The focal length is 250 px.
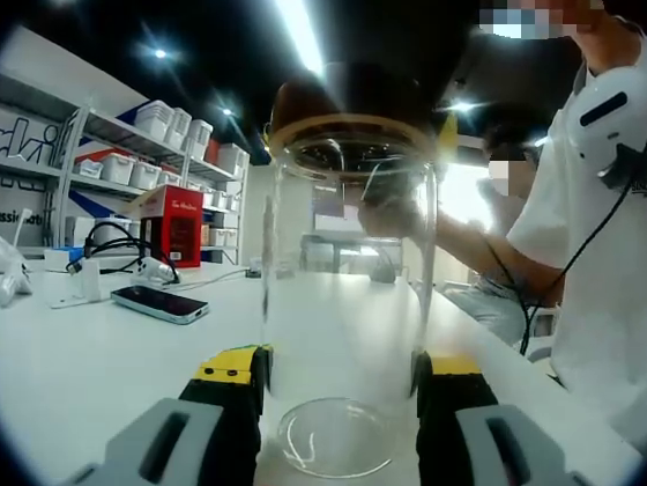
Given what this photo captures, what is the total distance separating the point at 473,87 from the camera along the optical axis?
2224 mm

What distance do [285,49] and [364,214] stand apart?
119.30 inches

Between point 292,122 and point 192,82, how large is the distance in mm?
3665

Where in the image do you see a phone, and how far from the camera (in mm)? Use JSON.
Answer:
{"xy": [160, 303], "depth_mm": 273}

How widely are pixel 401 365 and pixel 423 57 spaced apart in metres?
3.11

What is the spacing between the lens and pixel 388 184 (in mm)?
84

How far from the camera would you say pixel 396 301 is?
0.282 feet

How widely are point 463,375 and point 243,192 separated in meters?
4.20

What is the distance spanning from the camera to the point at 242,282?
0.56 metres

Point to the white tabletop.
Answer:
(84, 372)

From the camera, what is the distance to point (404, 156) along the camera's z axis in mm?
83

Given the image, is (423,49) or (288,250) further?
(423,49)

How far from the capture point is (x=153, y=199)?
679 mm

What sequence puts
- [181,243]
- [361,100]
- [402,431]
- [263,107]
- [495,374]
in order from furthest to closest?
1. [263,107]
2. [181,243]
3. [495,374]
4. [402,431]
5. [361,100]

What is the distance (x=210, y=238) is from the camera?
3008 millimetres

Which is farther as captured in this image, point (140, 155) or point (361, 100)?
point (140, 155)

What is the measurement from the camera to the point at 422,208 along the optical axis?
0.286ft

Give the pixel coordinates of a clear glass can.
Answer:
(347, 314)

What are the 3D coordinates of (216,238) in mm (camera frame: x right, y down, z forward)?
(-1429, -61, 3055)

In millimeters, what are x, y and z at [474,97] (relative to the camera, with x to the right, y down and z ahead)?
(2010, -1997, 2419)
